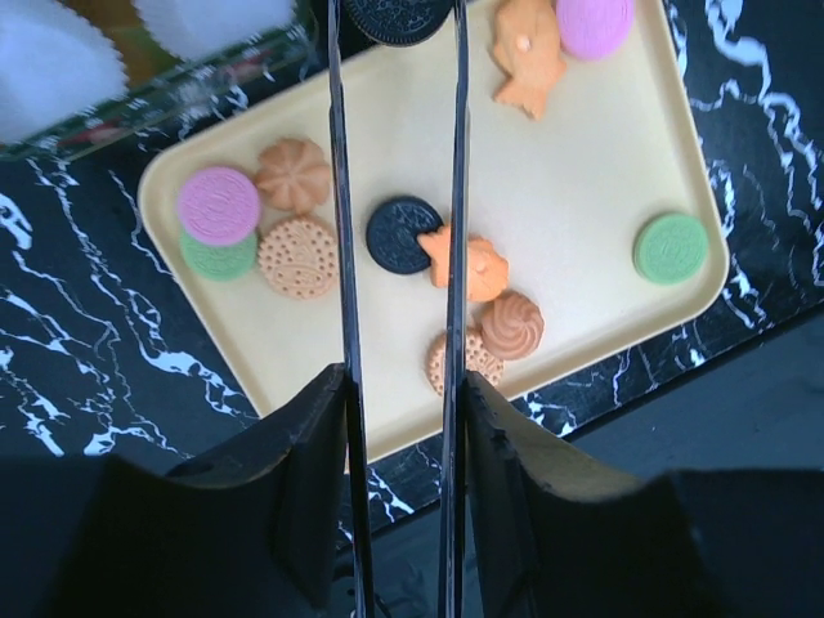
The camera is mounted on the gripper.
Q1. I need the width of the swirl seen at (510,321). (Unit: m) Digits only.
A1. 0.039

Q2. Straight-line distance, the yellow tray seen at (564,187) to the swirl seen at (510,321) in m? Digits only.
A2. 0.087

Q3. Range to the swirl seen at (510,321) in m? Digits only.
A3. 0.300

